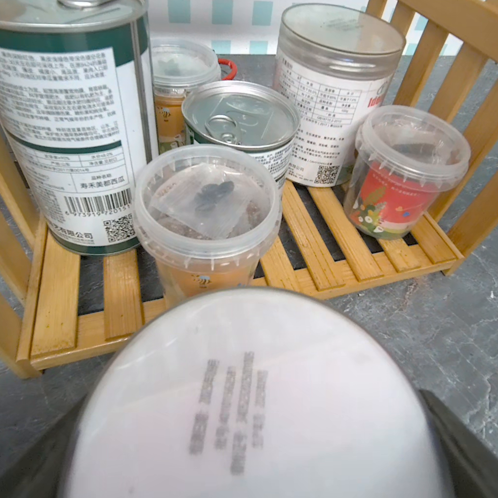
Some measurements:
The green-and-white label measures six centimetres across.
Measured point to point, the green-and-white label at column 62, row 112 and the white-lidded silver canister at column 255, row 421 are thirteen centimetres apart.
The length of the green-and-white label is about ten centimetres.
